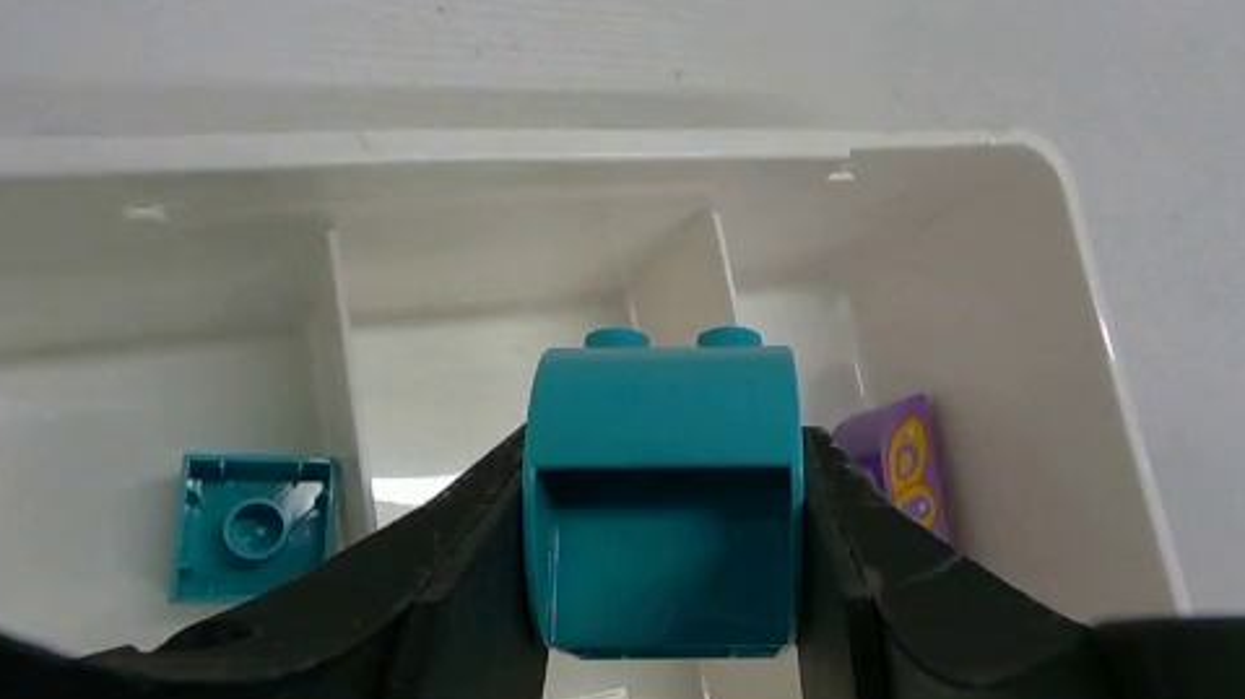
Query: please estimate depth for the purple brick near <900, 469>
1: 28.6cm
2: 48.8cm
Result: 1
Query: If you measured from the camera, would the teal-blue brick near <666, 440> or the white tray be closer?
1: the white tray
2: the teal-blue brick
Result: 2
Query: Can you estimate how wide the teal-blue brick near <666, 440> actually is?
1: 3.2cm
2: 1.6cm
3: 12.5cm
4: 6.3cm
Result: 1
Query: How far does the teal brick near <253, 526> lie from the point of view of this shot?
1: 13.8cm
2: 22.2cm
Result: 2
